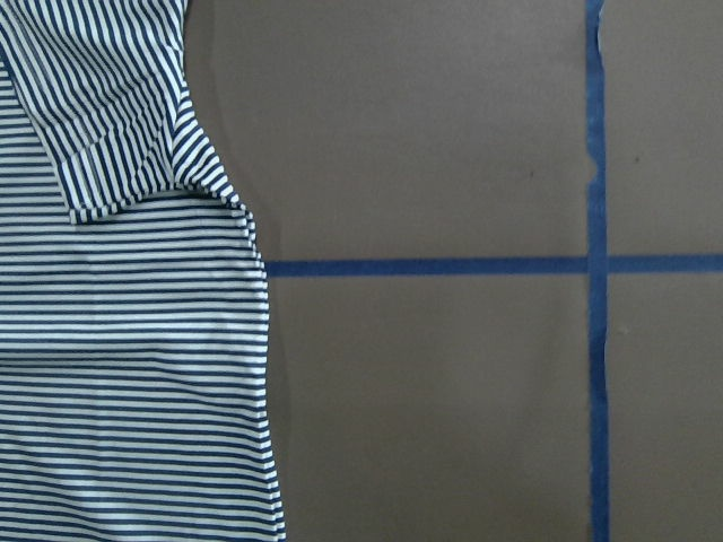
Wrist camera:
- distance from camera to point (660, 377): 0.28 m.
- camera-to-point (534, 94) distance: 0.29 m.
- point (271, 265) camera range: 0.31 m.
